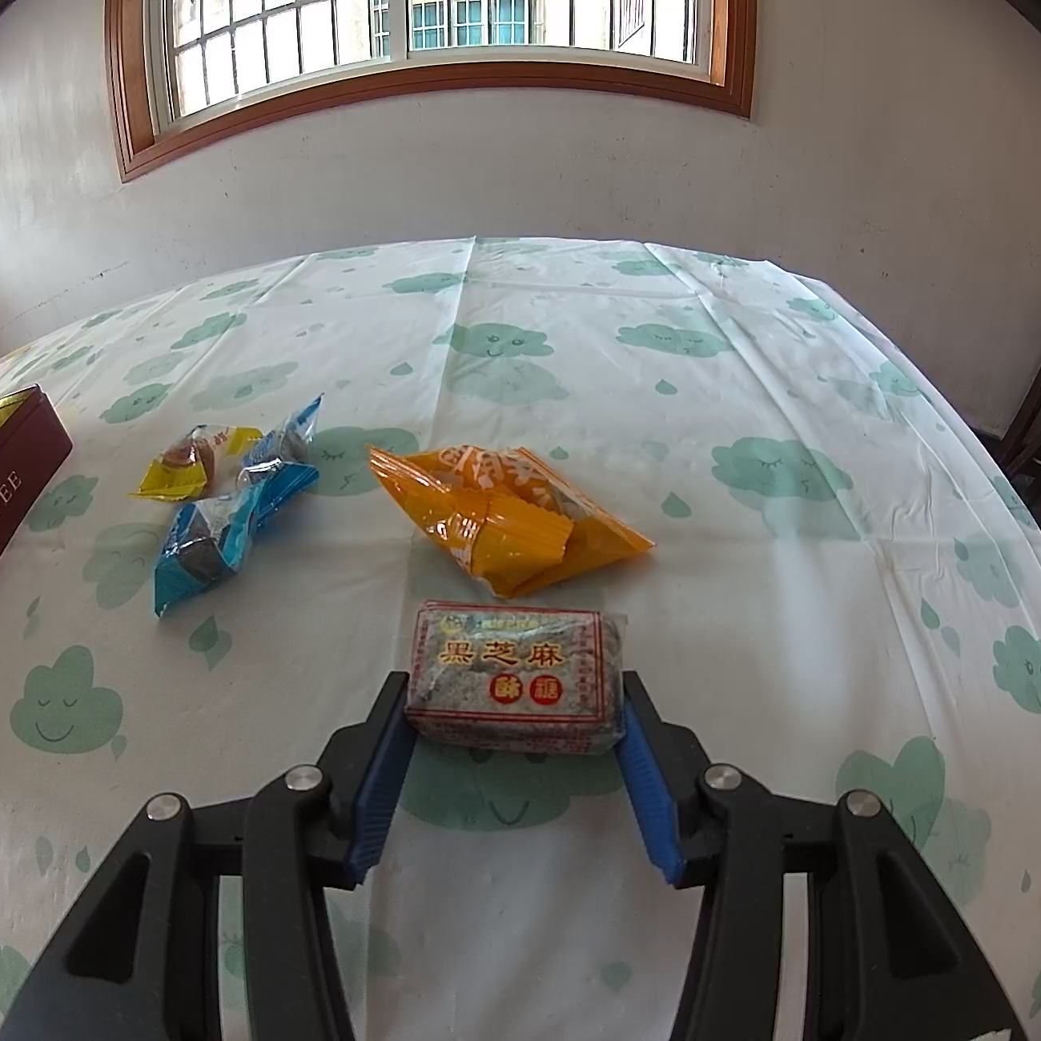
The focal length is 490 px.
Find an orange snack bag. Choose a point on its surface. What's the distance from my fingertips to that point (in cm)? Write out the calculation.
Where the fingertips would meet: at (512, 688), depth ~ 12.9 cm
Orange snack bag: at (511, 522), depth ~ 12.9 cm
Ahead = object depth - fingertip depth = 12.9 - 12.9 = 0.0 cm
Right of the fingertips ~ 0.0 cm
Down from the fingertips ~ -4.5 cm
Total distance = sqrt(ahead**2 + right**2 + down**2) = sqrt(0.0**2 + 0.0**2 + (-4.5)**2) = 4.5 cm
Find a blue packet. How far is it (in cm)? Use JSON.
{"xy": [208, 540], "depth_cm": 13.2}
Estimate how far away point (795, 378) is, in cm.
24.1
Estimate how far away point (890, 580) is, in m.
0.147
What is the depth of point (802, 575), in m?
0.150
